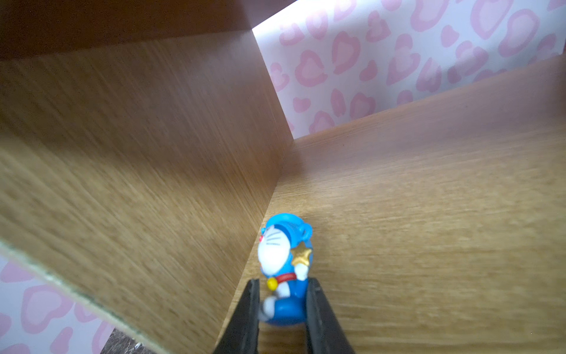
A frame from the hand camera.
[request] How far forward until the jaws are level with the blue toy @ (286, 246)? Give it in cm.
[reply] 0.9 cm
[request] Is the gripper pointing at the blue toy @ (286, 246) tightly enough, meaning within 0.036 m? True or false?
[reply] true
